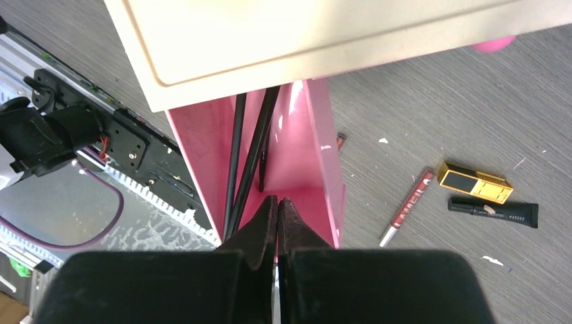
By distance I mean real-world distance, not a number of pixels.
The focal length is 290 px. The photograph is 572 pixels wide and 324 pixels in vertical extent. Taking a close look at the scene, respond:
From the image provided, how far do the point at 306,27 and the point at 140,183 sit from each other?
47.0cm

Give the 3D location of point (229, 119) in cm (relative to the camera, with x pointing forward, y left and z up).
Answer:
(20.4, 3.7, 3.2)

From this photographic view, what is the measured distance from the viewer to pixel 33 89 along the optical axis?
0.449 metres

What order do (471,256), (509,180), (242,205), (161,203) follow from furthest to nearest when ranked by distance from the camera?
(161,203)
(471,256)
(509,180)
(242,205)

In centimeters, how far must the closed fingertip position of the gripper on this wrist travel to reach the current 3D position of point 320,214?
6.4

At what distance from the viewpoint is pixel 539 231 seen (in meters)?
0.365

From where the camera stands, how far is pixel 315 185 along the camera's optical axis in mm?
231

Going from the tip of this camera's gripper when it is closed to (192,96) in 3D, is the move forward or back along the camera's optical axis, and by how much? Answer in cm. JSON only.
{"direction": "back", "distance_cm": 2.1}

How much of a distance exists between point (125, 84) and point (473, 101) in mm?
452

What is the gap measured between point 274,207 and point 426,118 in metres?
0.284

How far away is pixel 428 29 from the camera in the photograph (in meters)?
0.098

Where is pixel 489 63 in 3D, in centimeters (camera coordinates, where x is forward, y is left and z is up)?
(29.7, -21.3, 10.6)

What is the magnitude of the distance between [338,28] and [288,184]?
0.148 metres

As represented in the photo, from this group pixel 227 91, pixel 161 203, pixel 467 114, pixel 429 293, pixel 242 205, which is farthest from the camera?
pixel 161 203

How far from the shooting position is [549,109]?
0.303 meters

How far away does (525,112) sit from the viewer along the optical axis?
0.309 m

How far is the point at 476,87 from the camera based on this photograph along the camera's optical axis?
31.0 centimetres

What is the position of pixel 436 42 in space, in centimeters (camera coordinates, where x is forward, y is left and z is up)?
(9.9, -5.3, 4.2)

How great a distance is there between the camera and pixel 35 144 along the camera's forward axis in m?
0.346

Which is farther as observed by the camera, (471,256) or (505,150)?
(471,256)

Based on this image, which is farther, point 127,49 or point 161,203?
point 161,203

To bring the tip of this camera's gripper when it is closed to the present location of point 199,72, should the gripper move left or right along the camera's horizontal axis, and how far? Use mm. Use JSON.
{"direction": "left", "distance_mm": 33}

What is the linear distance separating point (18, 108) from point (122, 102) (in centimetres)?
12.0

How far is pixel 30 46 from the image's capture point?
1.419 feet

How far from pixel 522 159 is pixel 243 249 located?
38.3cm

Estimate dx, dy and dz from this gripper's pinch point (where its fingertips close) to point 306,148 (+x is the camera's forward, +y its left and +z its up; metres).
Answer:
(0.070, -0.021, 0.031)
